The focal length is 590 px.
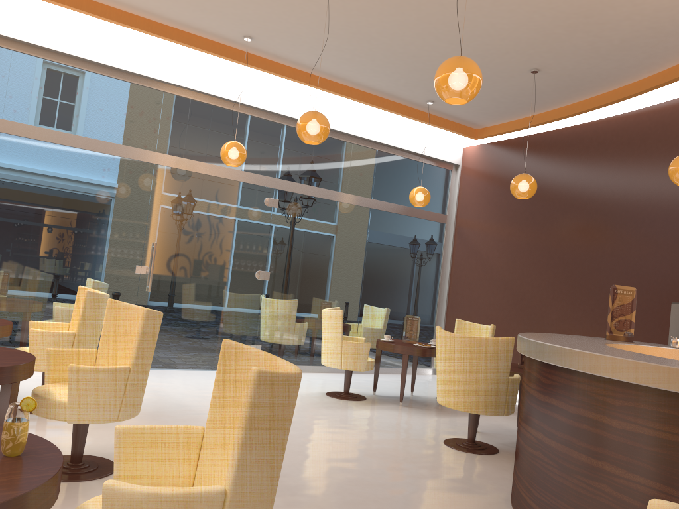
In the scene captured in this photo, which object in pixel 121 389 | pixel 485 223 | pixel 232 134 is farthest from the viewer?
pixel 485 223

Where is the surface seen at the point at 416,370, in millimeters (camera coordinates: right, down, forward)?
(971, 1475, 7454)

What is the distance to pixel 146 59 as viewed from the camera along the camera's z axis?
23.0 feet

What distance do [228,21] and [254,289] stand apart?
11.1 ft

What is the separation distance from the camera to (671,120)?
666cm

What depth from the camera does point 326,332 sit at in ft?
22.1

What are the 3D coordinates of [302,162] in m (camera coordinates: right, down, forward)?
(-0.52, -1.30, 8.27)

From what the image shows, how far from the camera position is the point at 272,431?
1737mm

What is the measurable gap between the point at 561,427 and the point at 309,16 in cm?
478

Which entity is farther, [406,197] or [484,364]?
[406,197]

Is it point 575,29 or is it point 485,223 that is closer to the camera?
point 575,29

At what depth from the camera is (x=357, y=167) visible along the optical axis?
877 centimetres

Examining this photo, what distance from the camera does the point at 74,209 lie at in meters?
6.68

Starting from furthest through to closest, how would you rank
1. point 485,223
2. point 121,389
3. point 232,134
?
point 485,223, point 232,134, point 121,389

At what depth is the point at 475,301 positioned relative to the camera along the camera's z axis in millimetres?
9158

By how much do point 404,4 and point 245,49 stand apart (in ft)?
7.69

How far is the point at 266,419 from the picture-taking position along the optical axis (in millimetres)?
1704

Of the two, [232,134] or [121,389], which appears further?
[232,134]

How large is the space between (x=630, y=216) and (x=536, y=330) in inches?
79.1

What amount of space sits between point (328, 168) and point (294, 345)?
2586 mm

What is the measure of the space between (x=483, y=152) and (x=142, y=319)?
7.20 metres

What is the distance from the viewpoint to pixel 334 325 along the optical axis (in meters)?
6.62

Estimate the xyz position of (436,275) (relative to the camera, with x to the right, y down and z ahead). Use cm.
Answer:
(160, 34, 966)
